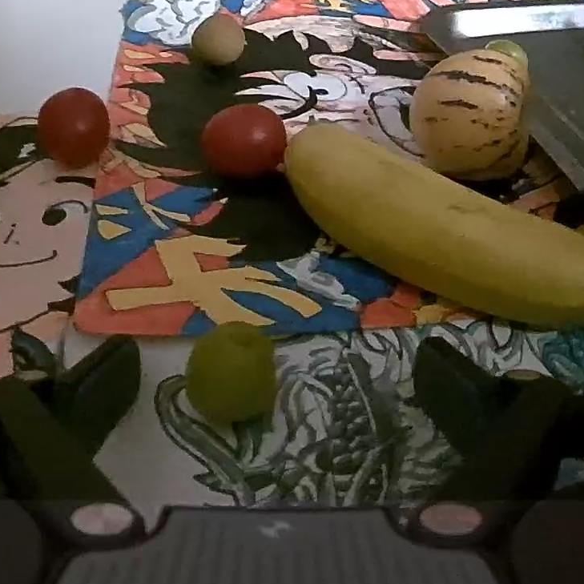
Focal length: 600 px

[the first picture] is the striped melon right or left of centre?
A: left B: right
B
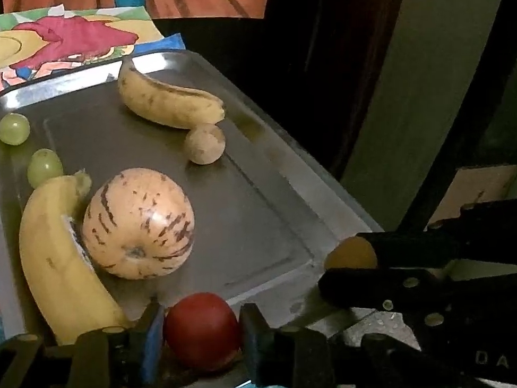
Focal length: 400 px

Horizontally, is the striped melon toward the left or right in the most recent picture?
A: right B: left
B
